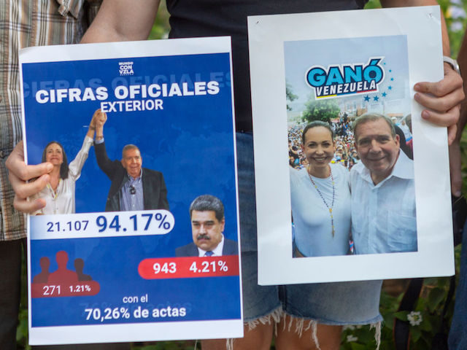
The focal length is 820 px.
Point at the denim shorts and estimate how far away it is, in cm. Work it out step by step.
Pixel: (293, 294)
Edges: (236, 134), (337, 324)
Size in the image = sqrt((337 - 236)**2 + (324 - 134)**2) = 215 px
Physical size ~ 32.0 cm
Distance from the camera = focal length * physical size / size in the image = 820 * 32.0 / 215 = 122.0 cm
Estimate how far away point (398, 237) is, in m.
1.105
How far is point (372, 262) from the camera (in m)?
1.107
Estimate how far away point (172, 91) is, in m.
1.082
